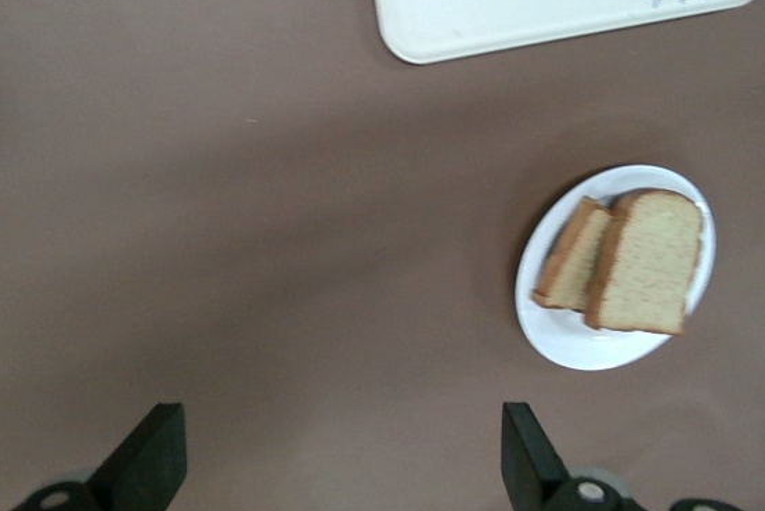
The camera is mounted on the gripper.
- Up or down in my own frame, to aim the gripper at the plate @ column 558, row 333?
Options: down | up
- down
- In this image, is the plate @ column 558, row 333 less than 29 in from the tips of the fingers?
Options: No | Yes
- Yes
